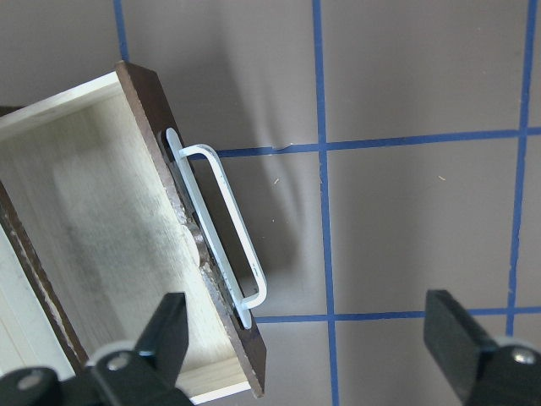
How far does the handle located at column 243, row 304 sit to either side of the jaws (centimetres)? Left: 4.9 cm
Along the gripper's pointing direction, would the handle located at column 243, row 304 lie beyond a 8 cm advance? Yes
